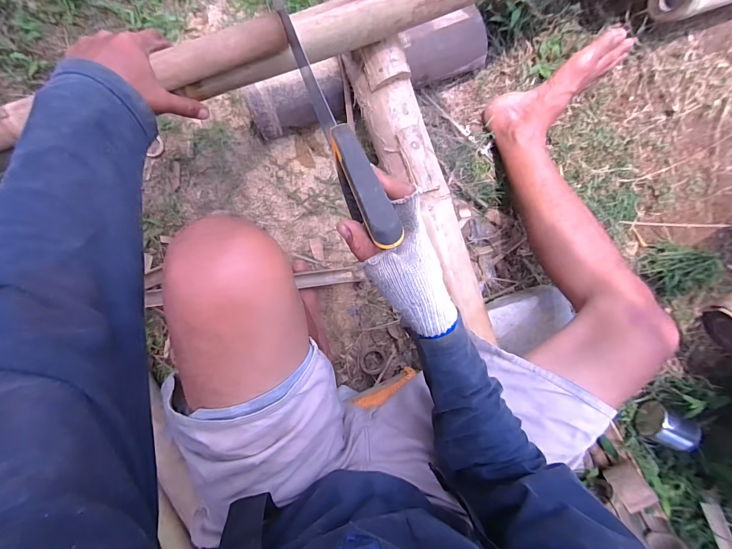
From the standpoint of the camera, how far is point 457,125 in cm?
72.5

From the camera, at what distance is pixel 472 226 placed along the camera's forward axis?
72.7cm

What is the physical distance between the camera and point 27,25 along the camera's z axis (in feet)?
2.133

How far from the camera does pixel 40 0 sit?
653 mm

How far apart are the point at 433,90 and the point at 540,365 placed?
0.556m

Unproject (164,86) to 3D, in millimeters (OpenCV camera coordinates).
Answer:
(-240, -223, 420)

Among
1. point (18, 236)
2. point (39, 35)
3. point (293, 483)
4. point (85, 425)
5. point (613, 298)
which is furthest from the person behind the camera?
point (39, 35)

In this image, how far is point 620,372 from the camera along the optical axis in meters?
0.456

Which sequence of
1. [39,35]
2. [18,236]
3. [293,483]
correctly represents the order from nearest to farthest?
[18,236] → [293,483] → [39,35]

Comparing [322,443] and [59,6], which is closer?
[322,443]

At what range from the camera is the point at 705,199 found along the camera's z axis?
65.7 centimetres

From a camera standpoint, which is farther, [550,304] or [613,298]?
[550,304]

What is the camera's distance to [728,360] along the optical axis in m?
0.668

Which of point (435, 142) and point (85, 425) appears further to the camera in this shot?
point (435, 142)

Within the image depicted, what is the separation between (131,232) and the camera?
14.54 inches

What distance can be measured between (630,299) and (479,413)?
0.293 metres

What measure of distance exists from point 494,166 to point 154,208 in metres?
0.685

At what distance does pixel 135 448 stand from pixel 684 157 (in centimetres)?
93.2

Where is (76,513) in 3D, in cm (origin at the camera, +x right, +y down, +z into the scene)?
(-16.0, 13.3, 19.6)

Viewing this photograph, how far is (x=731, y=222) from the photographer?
652 millimetres

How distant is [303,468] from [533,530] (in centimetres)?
22.9

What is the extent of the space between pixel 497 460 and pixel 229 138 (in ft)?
2.221

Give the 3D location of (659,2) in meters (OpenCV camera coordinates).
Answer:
(0.471, -0.437, 0.567)
